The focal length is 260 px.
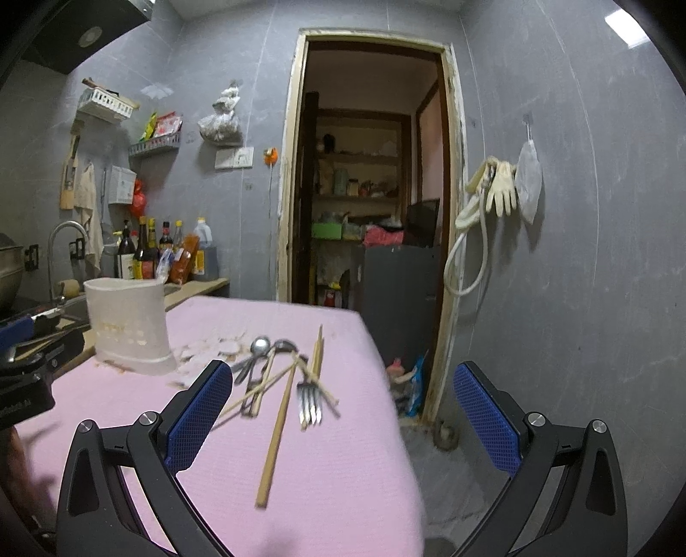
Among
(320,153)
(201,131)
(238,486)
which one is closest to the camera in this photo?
(238,486)

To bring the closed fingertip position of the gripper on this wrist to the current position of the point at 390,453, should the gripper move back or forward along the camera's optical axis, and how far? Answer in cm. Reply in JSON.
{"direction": "forward", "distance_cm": 7.4}

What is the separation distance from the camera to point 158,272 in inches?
31.85

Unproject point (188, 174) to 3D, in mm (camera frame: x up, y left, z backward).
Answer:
(474, 645, -909)

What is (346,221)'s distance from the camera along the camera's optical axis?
2.13 metres

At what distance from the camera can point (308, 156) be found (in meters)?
1.82

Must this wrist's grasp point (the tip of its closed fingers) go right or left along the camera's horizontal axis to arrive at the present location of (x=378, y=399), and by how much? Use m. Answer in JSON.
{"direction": "right", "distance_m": 0.043}

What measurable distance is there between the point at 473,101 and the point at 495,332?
0.98 m

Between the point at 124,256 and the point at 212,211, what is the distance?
0.41 metres

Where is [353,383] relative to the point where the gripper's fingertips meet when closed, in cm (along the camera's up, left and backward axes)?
(-8.8, -1.6, -19.0)

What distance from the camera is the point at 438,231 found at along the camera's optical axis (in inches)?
53.32

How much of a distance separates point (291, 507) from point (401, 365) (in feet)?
4.57

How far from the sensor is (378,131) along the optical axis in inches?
80.65

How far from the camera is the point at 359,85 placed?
1.82 m

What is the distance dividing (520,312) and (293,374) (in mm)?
739

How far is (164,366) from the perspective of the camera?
0.960 feet

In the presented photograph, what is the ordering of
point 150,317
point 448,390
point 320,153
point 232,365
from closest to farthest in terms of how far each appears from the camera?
1. point 150,317
2. point 232,365
3. point 448,390
4. point 320,153

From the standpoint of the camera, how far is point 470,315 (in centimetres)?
100.6

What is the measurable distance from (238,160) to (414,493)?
1.10 meters

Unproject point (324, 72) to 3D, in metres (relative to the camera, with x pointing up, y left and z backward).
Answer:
(1.800, 0.131, -1.682)

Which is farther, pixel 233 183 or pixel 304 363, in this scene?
pixel 233 183

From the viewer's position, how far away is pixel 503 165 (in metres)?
0.69

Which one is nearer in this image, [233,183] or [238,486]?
[238,486]

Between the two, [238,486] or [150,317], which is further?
[150,317]

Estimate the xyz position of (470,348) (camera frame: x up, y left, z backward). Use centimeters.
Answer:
(-27.4, -56.4, -102.2)

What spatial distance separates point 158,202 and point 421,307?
4.695 ft

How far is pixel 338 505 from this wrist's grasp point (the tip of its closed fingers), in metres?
0.13
